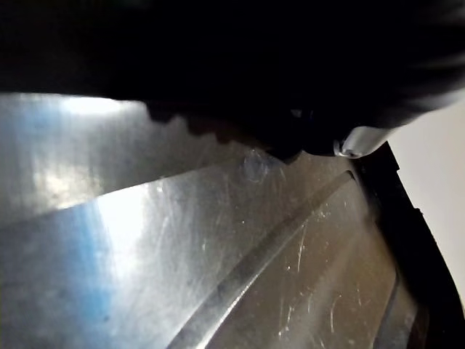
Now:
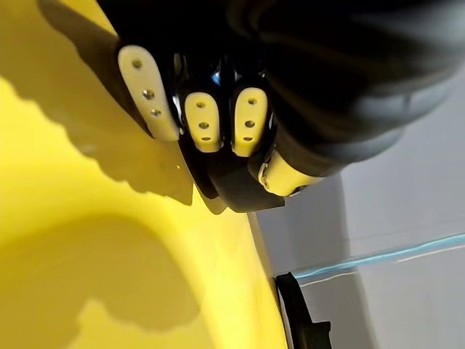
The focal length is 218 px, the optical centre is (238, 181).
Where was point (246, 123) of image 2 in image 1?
moved
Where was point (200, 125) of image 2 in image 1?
moved
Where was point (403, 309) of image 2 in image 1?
out of view
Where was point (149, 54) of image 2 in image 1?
moved
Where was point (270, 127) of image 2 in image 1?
moved
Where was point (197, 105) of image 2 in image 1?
moved
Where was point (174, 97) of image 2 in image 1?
moved
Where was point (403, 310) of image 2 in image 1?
out of view
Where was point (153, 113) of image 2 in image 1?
moved
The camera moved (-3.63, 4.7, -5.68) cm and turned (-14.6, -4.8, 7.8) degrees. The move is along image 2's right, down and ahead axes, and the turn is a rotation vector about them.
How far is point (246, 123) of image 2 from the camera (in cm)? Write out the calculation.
Match in image 1: it moved, so can't triangulate
Estimated depth ≈ 8.6 cm
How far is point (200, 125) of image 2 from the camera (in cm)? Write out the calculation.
Match in image 1: it moved, so can't triangulate
Estimated depth ≈ 8.8 cm
